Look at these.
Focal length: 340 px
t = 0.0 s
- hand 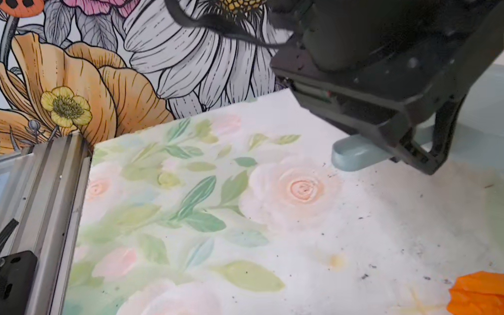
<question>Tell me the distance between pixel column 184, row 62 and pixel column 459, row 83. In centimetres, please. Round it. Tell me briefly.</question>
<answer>My estimate is 38 centimeters.</answer>
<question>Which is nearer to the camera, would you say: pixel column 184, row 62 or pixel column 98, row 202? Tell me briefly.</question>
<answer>Closer: pixel column 98, row 202</answer>
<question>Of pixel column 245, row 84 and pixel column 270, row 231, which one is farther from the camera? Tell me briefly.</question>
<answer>Farther: pixel column 245, row 84</answer>
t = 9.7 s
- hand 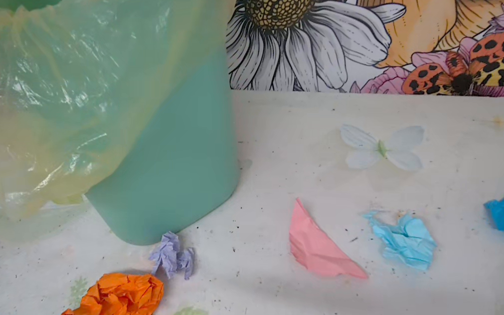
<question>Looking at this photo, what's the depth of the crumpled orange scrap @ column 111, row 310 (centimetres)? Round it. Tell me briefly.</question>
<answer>I'd estimate 32 centimeters.</answer>
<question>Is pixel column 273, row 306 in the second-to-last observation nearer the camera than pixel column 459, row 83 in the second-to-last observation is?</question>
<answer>No.</answer>
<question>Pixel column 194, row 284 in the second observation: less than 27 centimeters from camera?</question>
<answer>No.</answer>
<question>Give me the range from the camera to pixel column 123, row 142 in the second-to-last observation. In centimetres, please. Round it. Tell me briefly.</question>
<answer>44 centimeters from the camera.</answer>
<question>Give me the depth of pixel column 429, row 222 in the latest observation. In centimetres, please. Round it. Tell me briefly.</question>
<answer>Estimated at 38 centimeters.</answer>
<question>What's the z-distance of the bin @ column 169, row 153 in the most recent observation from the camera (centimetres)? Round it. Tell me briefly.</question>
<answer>I'd estimate 33 centimeters.</answer>
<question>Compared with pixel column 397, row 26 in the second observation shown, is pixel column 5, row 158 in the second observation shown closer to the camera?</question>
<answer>Yes.</answer>
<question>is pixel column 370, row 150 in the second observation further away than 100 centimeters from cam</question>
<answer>No.</answer>
